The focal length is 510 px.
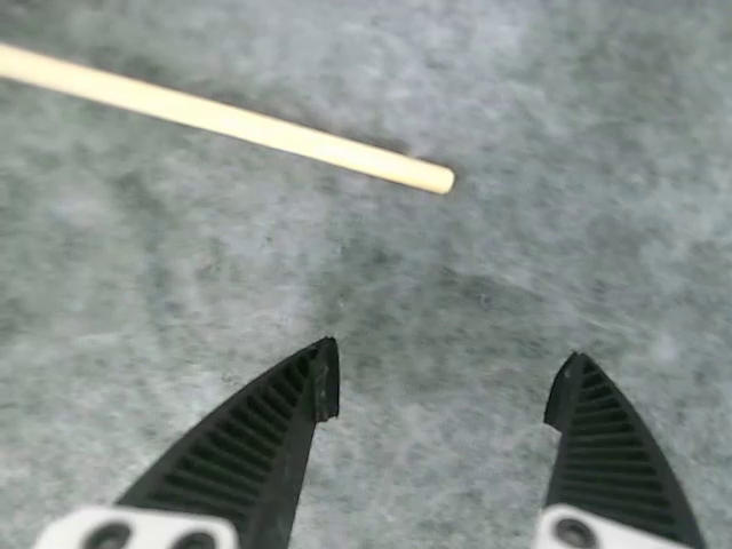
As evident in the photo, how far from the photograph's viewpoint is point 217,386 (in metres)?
0.127

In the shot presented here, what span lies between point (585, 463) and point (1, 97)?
5.54 inches

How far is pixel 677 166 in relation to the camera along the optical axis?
4.72 inches

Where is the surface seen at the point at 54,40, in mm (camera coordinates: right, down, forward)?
(-71, -51, 113)

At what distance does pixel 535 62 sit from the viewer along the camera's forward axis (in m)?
0.115

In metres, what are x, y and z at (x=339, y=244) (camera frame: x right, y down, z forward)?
(-0.009, -0.007, 0.122)

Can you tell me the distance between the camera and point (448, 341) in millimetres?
126

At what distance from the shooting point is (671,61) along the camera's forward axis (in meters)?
0.116

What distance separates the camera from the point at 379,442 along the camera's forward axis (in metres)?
0.131

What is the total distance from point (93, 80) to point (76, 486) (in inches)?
3.88

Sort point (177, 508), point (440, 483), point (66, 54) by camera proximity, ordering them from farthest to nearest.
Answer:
point (440, 483) > point (66, 54) > point (177, 508)

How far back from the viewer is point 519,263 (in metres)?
0.123

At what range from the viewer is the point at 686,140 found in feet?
0.390

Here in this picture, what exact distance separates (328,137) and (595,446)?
81 millimetres

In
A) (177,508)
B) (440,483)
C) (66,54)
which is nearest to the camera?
(177,508)

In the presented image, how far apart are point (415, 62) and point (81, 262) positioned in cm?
8.9

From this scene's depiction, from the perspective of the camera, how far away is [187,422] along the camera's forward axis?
0.129 metres

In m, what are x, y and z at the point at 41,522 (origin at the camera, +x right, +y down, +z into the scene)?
(-0.087, 0.064, 0.133)

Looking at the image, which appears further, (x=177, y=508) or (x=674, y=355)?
(x=674, y=355)

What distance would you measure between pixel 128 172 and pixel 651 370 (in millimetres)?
134

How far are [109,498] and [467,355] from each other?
98 millimetres

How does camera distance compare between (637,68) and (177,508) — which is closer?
(177,508)

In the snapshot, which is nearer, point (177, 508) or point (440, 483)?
point (177, 508)
